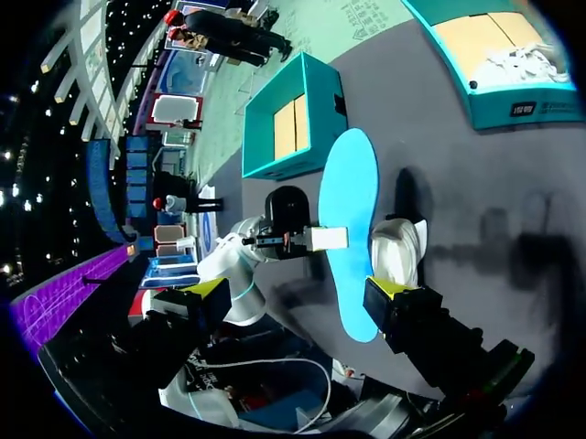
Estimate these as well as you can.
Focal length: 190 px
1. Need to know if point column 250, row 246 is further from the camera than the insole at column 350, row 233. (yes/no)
yes
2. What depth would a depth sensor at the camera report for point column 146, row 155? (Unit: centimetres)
566.0 cm
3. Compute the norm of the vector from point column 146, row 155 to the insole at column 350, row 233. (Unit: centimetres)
830.7 cm
